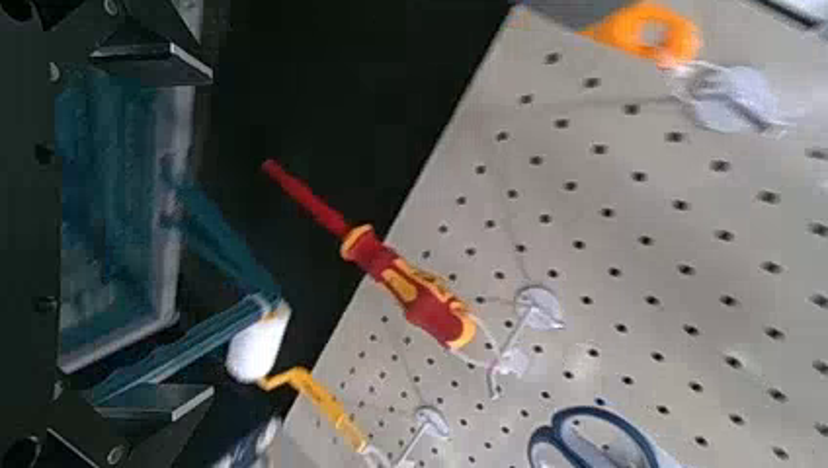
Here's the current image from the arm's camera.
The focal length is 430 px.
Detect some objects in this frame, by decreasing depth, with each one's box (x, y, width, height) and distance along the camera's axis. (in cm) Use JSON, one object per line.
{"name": "white plastic hook", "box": [393, 406, 58, 62], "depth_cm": 41.0}
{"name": "yellow plastic tool", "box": [258, 367, 111, 87], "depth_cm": 36.9}
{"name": "white plastic hook", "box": [486, 285, 78, 115], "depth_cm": 31.5}
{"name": "white pegboard", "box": [314, 0, 514, 468], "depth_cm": 26.1}
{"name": "orange handled tool", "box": [262, 160, 214, 189], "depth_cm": 25.4}
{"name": "white plastic hook", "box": [668, 60, 121, 76], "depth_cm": 22.7}

